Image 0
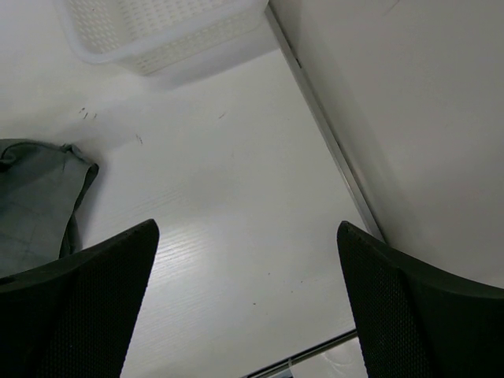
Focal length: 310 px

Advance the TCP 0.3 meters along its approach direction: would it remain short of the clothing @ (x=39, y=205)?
No.
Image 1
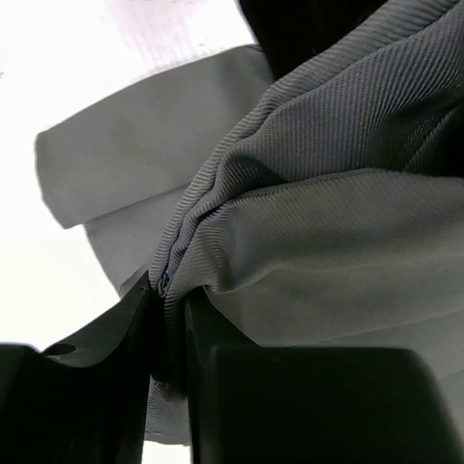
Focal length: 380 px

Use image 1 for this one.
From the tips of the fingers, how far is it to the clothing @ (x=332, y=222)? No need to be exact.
0.06 meters away.
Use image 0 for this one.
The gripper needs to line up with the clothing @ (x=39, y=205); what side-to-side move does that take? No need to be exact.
Something like 0.29 meters left.
